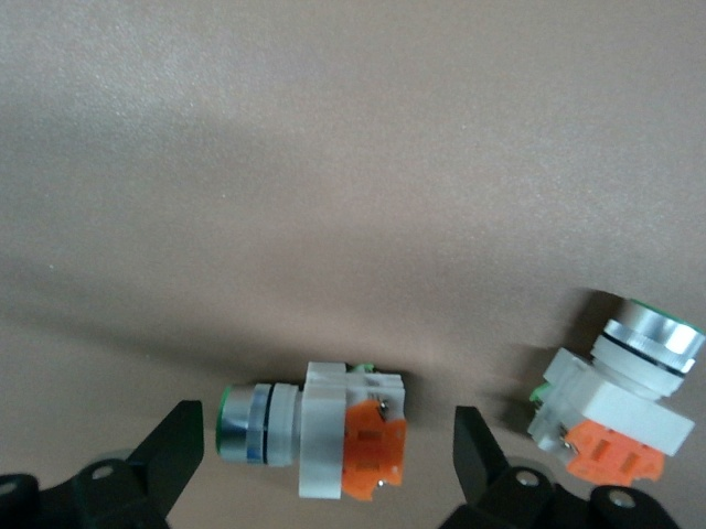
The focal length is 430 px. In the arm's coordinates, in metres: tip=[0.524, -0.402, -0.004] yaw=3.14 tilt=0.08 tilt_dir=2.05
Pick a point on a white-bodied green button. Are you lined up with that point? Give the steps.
White-bodied green button: at (314, 430)
Where the gripper would land: (329, 430)
Error right in the picture: about -0.003 m
Error up in the picture: about 0.016 m
Picture right, in the arm's axes = (cos(yaw), sin(yaw)) = (cos(3.14), sin(3.14)) = (-1.000, 0.002)
Picture up, in the arm's axes = (-sin(yaw), cos(yaw)) = (-0.002, -1.000)
Move = error right * picture right + error up * picture up = -0.003 * (-1.000, 0.002) + 0.016 * (-0.002, -1.000) = (0.003, -0.016) m
New position = tip + move = (0.524, -0.402) + (0.003, -0.016) = (0.527, -0.418) m
Distance to move = sqrt(0.003^2 + (-0.016)^2) = 0.016 m
Lined up (within 0.02 m)? 0.016 < 0.02, so yes
